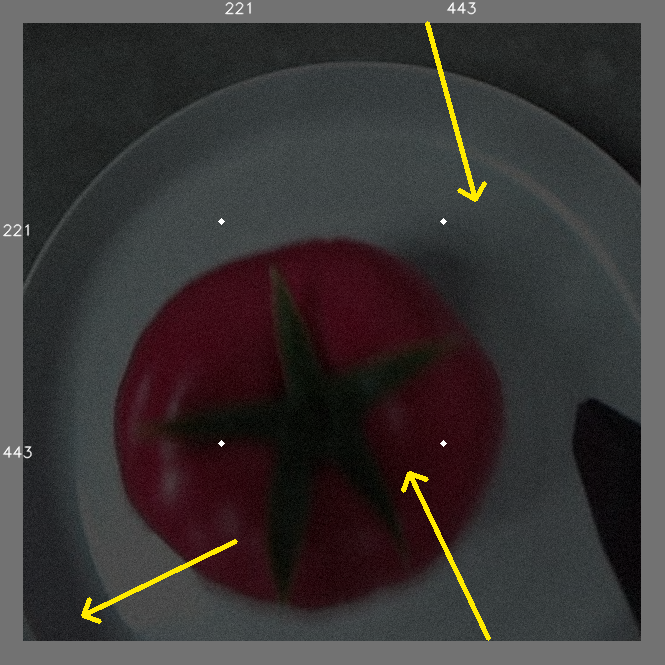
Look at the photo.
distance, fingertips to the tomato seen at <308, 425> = 1 in.
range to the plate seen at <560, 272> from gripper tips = 4 in.
